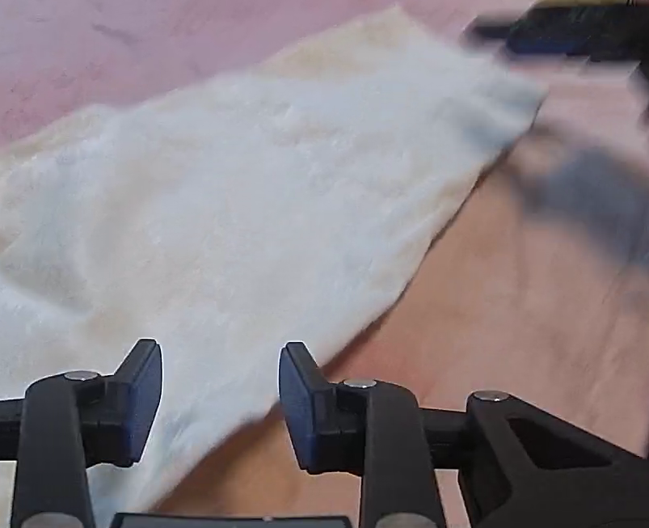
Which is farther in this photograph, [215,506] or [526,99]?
[526,99]

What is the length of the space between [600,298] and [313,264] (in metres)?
0.16

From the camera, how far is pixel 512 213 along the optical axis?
1.140 ft

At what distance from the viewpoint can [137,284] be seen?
0.782 ft

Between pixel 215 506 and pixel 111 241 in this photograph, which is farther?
pixel 111 241

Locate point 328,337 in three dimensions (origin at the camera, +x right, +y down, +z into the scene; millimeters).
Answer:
(2, 30, 250)

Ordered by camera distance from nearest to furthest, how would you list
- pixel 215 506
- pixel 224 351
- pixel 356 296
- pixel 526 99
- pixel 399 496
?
pixel 399 496 < pixel 215 506 < pixel 224 351 < pixel 356 296 < pixel 526 99

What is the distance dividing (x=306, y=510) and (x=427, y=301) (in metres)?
0.12

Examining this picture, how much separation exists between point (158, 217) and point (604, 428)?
0.748 feet

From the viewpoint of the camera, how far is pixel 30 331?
218 millimetres

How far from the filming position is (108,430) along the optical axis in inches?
3.85

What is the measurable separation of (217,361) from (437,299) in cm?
11.6

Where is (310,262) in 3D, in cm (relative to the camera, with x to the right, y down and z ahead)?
(-0.6, -0.1, 28.2)

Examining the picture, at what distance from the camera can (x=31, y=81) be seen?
1.178ft

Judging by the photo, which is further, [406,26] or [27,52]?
[406,26]

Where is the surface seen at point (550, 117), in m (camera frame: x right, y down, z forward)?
(0.179, -0.110, 0.441)

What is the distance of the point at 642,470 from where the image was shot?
7.2 cm

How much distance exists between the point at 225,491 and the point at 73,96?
0.27 metres

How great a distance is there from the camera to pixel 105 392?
0.342 ft

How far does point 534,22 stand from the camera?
341mm

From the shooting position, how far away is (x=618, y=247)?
13.45 inches

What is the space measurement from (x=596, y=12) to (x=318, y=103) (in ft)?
0.62

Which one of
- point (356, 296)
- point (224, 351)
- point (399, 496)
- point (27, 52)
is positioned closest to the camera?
point (399, 496)
